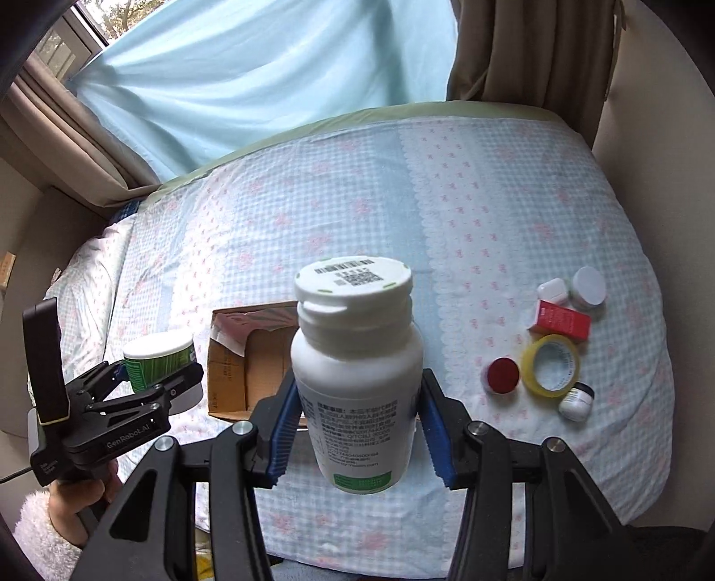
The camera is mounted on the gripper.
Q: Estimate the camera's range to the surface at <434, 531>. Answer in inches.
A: Around 12.2in
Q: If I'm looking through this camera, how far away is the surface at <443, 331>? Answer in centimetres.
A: Around 41.7cm
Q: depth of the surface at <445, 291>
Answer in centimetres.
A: Around 43.2cm
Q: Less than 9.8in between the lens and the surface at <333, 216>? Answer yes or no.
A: No
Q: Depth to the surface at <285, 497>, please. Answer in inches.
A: Around 15.0in
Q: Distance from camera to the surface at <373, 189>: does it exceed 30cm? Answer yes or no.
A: Yes
